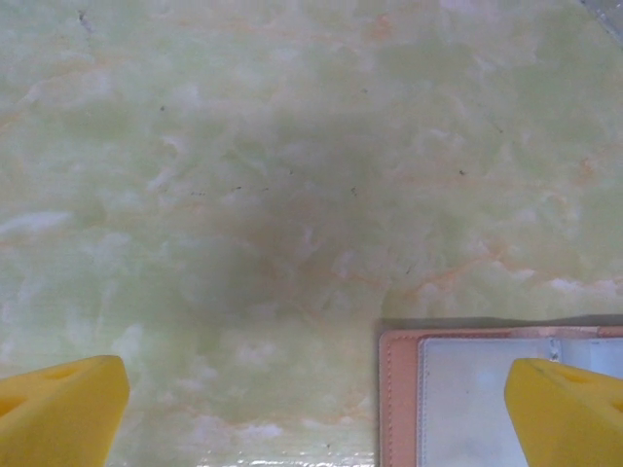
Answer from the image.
<question>Give the depth of pixel (x=175, y=304) relative to the camera.
A: 0.155 meters B: 0.284 meters</question>
<answer>A</answer>
<question>Depth to pixel (x=435, y=408), please.
A: 0.094 meters B: 0.263 meters C: 0.157 meters</question>
<answer>C</answer>
<question>Estimate the camera's range to pixel (x=459, y=410).
A: 0.158 meters B: 0.096 meters</question>
<answer>A</answer>
<question>How far off is pixel (x=111, y=262) from whoever took this picture?
A: 0.154 meters B: 0.293 meters C: 0.042 meters D: 0.081 meters</question>
<answer>A</answer>
